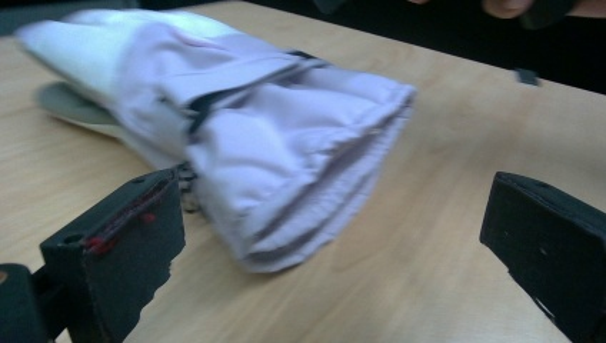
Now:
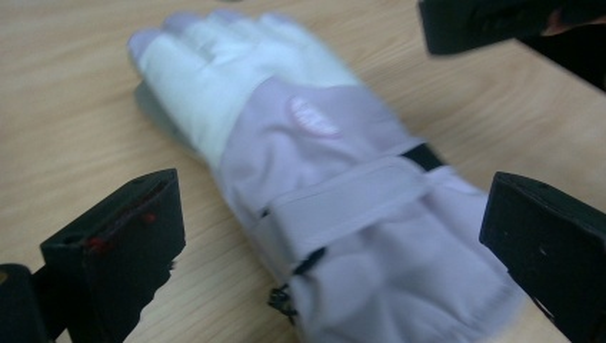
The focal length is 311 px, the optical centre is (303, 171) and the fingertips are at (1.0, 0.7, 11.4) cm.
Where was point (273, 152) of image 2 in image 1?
[164, 66]
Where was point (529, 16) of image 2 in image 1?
out of view
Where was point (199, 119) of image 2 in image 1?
[87, 61]
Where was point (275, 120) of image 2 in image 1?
[161, 40]
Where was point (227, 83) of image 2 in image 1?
[115, 33]
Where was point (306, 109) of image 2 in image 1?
[190, 33]
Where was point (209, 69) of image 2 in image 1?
[96, 27]
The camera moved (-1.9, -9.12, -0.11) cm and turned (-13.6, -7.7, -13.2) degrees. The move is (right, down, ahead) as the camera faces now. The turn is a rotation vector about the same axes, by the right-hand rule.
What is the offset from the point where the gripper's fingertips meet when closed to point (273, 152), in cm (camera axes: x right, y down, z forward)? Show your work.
Match in image 1: (164, 66)
Lens distortion: small
Without the rotation = (164, 66) rotated by (13.6, 7.7, 13.2) degrees = (235, -45)
Shift in y = -45 - 152 = -197 px
Pixels from centre = -45 - 171 = -216 px
Depth = (focal length * move down - pixels from centre * move ahead) / shift = (311 * (-9.12) - (-216) * (-0.11)) / (-197) = (-2836.32 - 23.76) / (-197) = -2860.08 / (-197) = 14.5 cm
Right of the camera = (x - centre x) * depth / focal length = (273 - 303) * 14.5 / 311 = -1.4 cm
Down from the camera = (y - centre y) * depth / focal length = (152 - 171) * 14.5 / 311 = -0.9 cm
Offset = (right, down, depth) - fingertips = (-1.4, -0.9, 14.5) - (1.0, 0.7, 11.4) = (-2.4, -1.6, 3.1) cm
Is that point where the fingertips would close? no
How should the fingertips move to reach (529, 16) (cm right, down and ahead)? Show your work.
Match in image 1: out of view, so can't triangulate
Depth ~ 10.8 cm
Right of the camera = (x - centre x) * depth / focal length = (529 - 303) * 10.8 / 311 = 7.8 cm
Down from the camera = (y - centre y) * depth / focal length = (16 - 171) * 10.8 / 311 = -5.4 cm
Offset = (right, down, depth) - fingertips = (7.8, -5.4, 10.8) - (1.0, 0.7, 11.4) = (6.8, -6.1, -0.6) cm
Is that point where the fingertips would close? no
